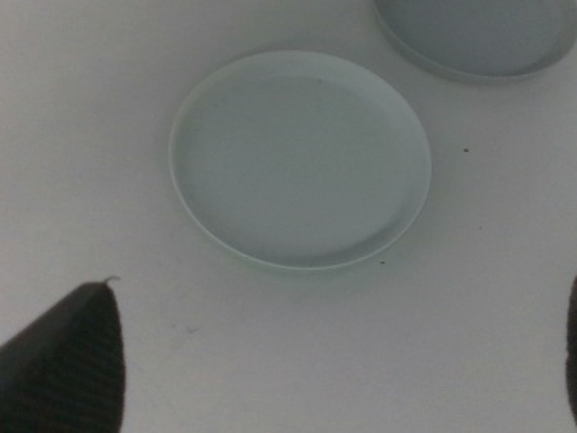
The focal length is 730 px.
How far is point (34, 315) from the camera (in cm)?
45.1
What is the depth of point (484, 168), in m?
0.551
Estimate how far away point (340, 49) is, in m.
0.612
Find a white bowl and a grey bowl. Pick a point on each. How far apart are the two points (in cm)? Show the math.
White bowl: pixel (299, 155), depth ~ 53.7 cm
Grey bowl: pixel (475, 5), depth ~ 65.8 cm
Gap across the image ~ 20.4 cm
Depth gap = 65.8 - 53.7 = 12.1 cm
Straight-line distance = sqrt(gap across the image**2 + depth gap**2) = sqrt(20.4**2 + 12.1**2) = 23.7 cm
